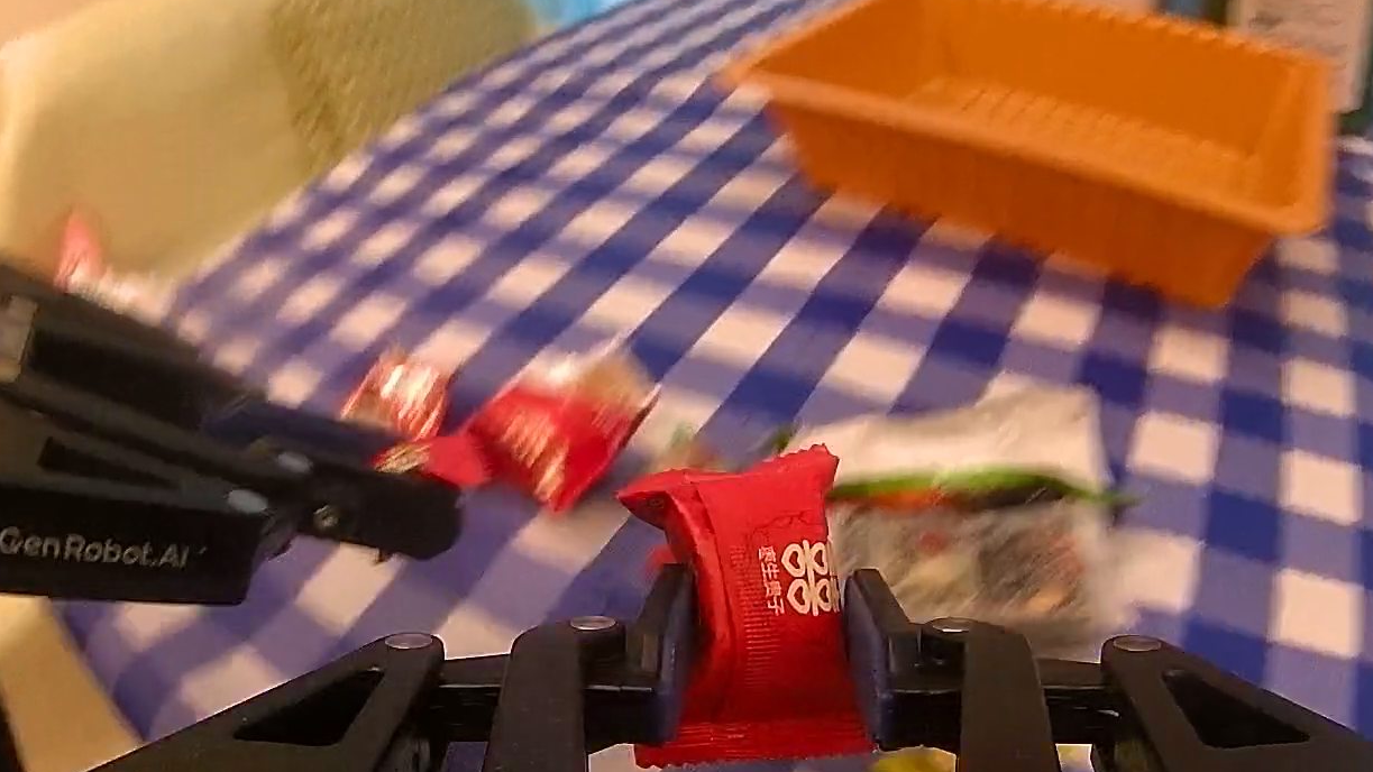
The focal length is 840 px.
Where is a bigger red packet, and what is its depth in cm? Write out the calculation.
Pixel: (772, 599)
Edge pixels: (720, 472), (754, 761)
Size in the image = √((754 − 720)² + (761 − 472)²) = 291 px
Actual size ≈ 4.7 cm
Depth = focal length × actual size ÷ size in the image = 840 × 4.7 ÷ 291 = 13.6 cm
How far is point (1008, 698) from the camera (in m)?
0.078
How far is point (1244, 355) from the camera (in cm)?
29.2
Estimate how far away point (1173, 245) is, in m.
0.303
